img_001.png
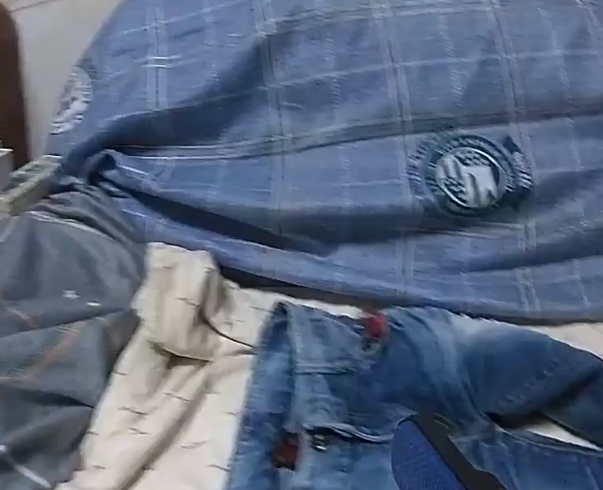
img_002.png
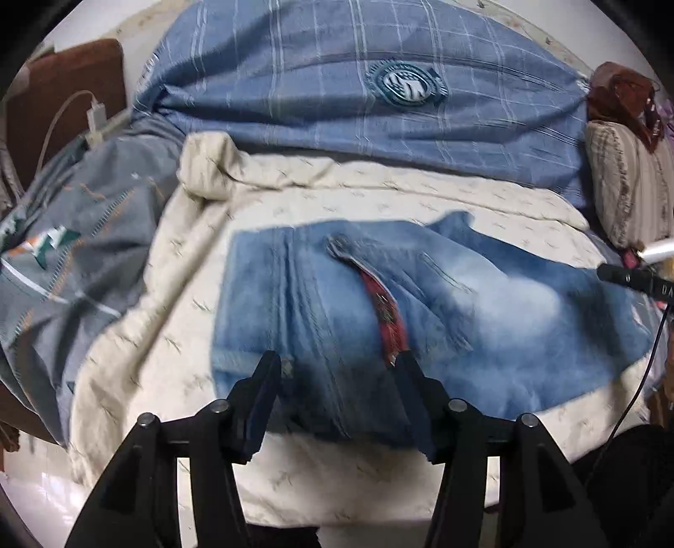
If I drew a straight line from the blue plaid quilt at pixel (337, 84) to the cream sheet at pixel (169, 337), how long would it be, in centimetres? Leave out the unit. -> 45.9
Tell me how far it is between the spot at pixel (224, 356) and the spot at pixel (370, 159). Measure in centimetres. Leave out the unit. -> 39.7
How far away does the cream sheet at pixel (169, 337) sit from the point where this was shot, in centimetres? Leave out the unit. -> 20.5
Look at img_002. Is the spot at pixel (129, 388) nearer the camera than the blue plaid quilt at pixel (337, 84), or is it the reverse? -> spot at pixel (129, 388)
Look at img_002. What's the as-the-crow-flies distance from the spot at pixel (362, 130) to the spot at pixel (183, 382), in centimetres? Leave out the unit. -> 46.5
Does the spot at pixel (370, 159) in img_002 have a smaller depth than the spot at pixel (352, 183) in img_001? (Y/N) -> Y
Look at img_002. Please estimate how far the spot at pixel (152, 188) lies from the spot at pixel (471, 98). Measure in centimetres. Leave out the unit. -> 58.0
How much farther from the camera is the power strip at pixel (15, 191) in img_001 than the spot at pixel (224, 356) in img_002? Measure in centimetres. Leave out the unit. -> 44.5
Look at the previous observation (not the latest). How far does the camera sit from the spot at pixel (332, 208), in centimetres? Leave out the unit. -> 58.8
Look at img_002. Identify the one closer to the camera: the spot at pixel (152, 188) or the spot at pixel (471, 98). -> spot at pixel (152, 188)
